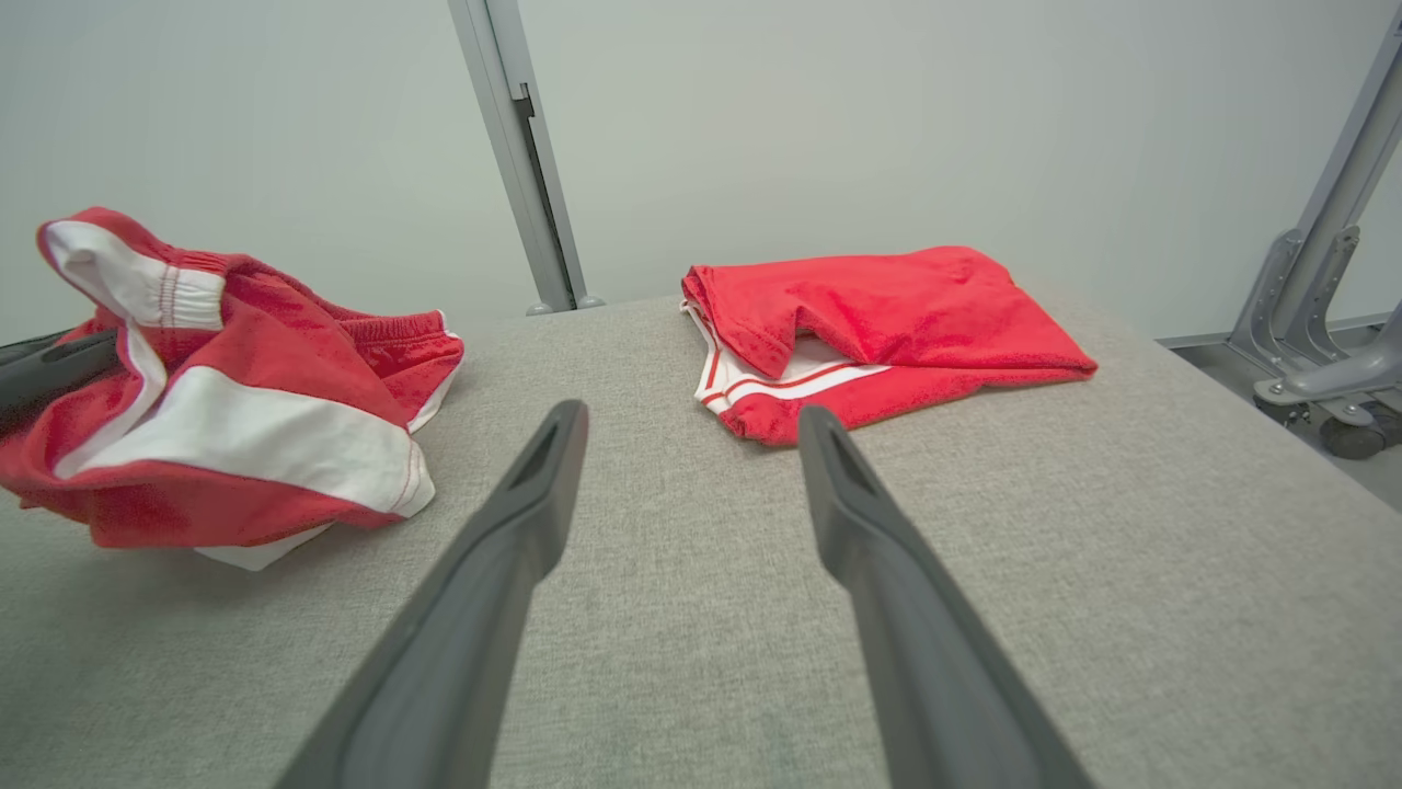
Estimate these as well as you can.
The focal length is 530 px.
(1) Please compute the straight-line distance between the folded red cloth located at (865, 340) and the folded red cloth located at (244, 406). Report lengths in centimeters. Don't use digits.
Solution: Twenty-seven centimetres
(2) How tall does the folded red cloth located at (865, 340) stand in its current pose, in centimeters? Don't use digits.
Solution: Five centimetres
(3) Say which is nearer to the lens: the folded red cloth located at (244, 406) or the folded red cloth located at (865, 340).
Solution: The folded red cloth located at (244, 406)
